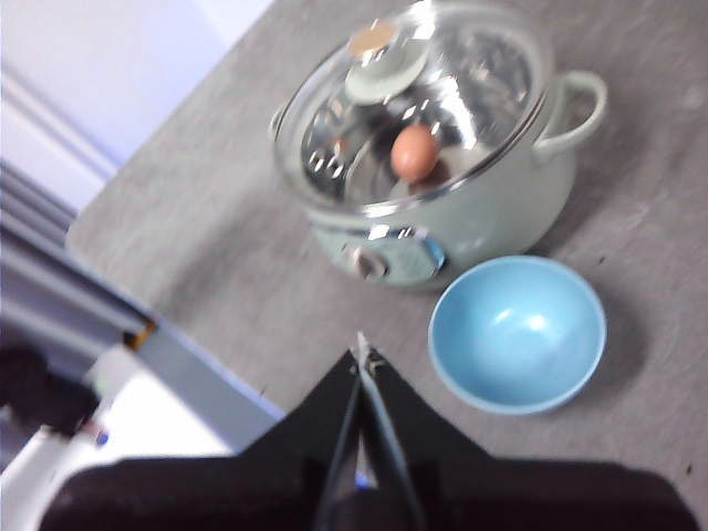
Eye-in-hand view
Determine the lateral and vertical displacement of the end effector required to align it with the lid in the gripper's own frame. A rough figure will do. 4 inches to the right and 3 inches up
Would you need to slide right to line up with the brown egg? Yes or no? yes
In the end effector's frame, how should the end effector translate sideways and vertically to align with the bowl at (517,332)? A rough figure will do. 5 inches to the right and 5 inches down
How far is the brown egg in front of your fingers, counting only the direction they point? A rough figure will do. 13 inches
